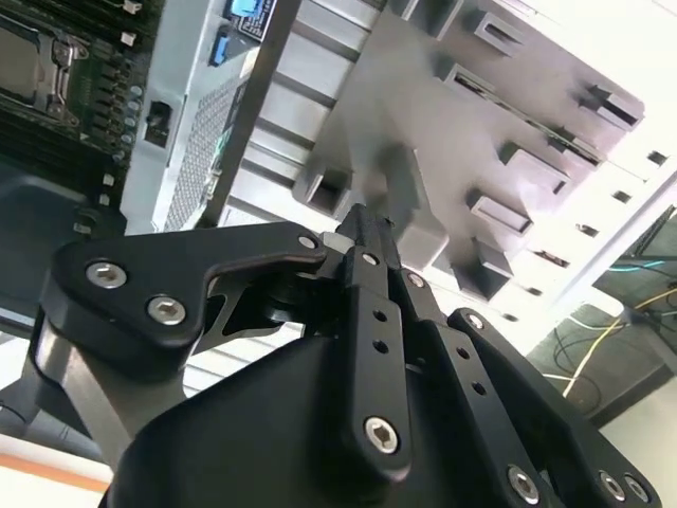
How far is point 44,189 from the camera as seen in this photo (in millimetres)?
358

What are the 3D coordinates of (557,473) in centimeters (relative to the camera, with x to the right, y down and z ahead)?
(4.7, 4.7, 8.8)

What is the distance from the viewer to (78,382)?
0.073 metres

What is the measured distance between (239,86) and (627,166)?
12.86 inches

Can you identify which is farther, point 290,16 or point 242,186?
point 242,186

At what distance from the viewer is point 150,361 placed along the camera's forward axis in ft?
0.228

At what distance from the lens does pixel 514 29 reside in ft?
0.918

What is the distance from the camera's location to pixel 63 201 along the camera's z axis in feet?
1.172

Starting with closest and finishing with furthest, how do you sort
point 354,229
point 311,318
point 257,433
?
point 257,433
point 311,318
point 354,229

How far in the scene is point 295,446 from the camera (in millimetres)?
65

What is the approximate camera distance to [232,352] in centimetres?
49.1

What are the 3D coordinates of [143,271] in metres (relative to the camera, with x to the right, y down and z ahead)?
(-0.037, 0.004, 0.080)

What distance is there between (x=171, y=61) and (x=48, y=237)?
0.226 m

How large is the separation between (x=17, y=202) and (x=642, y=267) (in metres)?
1.450

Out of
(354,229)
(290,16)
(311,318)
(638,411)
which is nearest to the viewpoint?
(311,318)

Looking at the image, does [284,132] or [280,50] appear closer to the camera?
[280,50]

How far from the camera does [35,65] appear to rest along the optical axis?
0.306 metres

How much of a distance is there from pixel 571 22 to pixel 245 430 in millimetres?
356

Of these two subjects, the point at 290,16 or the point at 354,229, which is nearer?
the point at 354,229

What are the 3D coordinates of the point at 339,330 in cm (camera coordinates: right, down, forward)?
(0.0, 1.8, 9.5)

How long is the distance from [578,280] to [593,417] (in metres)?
1.715

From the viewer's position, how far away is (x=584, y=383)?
1.642 metres

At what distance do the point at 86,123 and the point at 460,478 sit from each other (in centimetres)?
37.3
